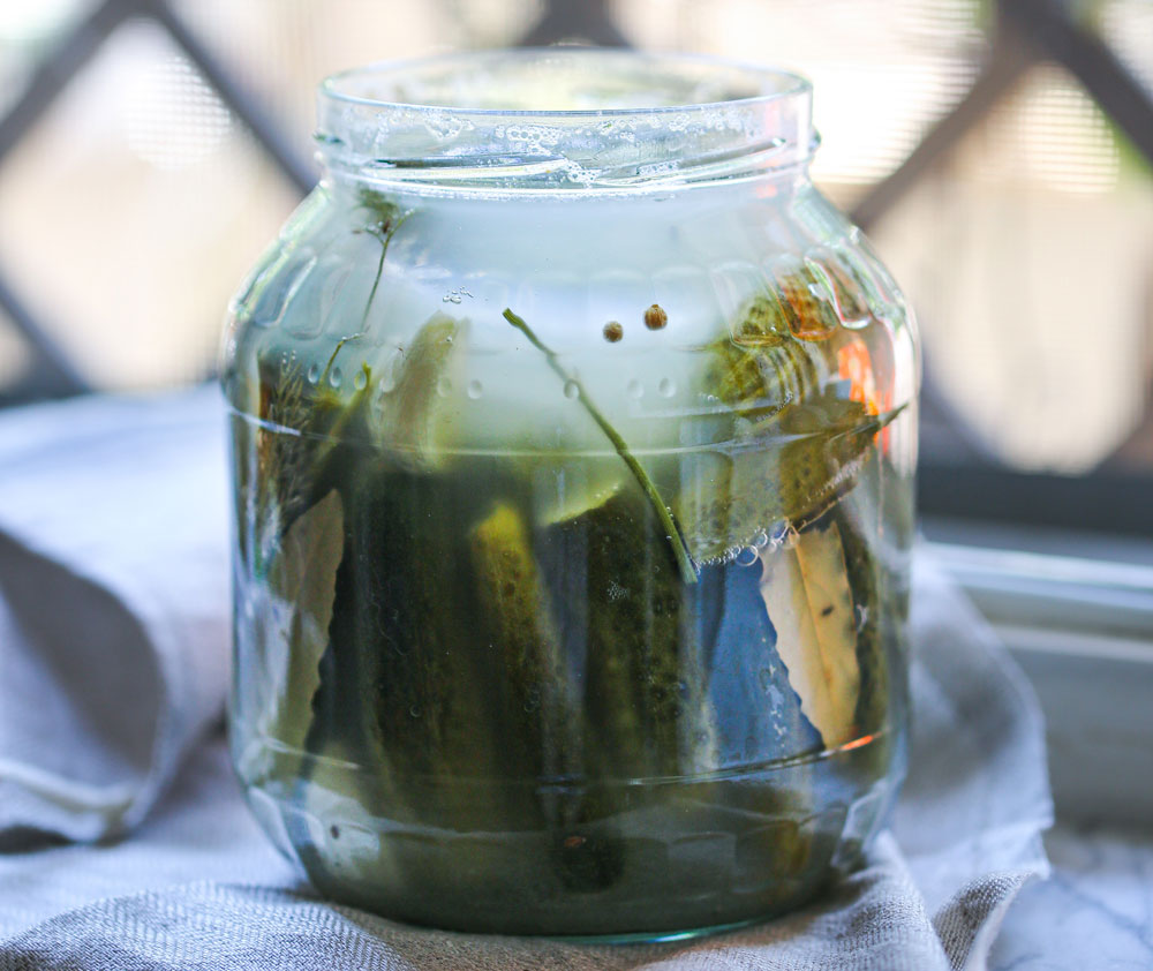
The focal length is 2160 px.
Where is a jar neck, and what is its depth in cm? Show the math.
Pixel: (573, 138)
Edge pixels: (321, 125), (808, 121)
Apparent span = √((808 - 321)² + (125 - 121)²) = 487 px
Real span ≈ 9.8 cm
Depth = focal length · real span / apparent span = 2160 · 9.8 / 487 = 43.5 cm
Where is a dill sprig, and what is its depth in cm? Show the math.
Pixel: (622, 452)
Edge pixels: (506, 307), (695, 581)
Apparent span = √((695 - 506)² + (581 - 307)²) = 333 px
Real span ≈ 6.4 cm
Depth = focal length · real span / apparent span = 2160 · 6.4 / 333 = 41.5 cm
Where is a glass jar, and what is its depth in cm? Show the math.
Pixel: (570, 498)
Edge pixels: (563, 49), (577, 934)
Apparent span = √((577 - 563)² + (934 - 49)²) = 885 px
Real span ≈ 17.4 cm
Depth = focal length · real span / apparent span = 2160 · 17.4 / 885 = 42.5 cm
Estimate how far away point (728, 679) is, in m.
0.422
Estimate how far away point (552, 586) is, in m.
0.413
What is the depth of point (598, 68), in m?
0.518
